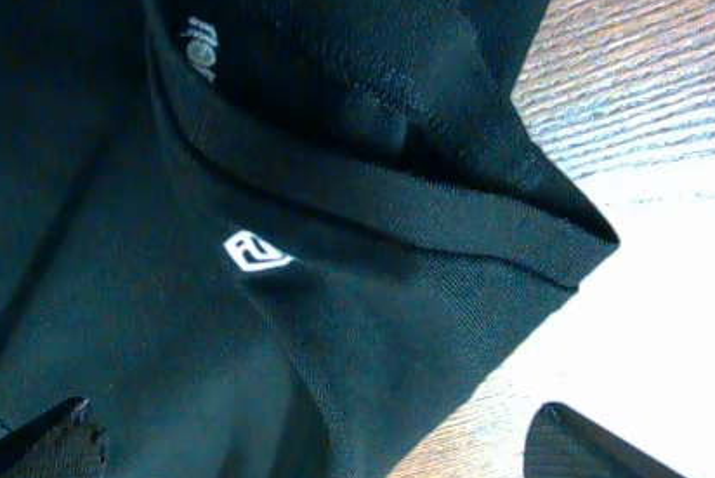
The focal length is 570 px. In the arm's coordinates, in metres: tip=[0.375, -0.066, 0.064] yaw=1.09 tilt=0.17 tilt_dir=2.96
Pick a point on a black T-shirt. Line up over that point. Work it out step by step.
Black T-shirt: pixel (301, 278)
Where the gripper would land: (321, 327)
Offset right in the image ≈ -0.004 m
Offset up in the image ≈ 0.012 m
Image right, in the arm's axes = (cos(yaw), sin(yaw)) = (cos(1.09), sin(1.09)) = (0.462, 0.887)
Image up, in the arm's axes = (-sin(yaw), cos(yaw)) = (-0.887, 0.462)
Move = offset right × image right + offset up × image up = -0.004 × (0.462, 0.887) + 0.012 × (-0.887, 0.462) = (-0.012, 0.002) m
Target = tip + move = (0.375, -0.066) + (-0.012, 0.002) = (0.363, -0.064) m
Length of the move = √((-0.012)² + 0.002²) = 0.012 m
Lined up before moving (within 0.02 m)? 0.012 < 0.02, so yes
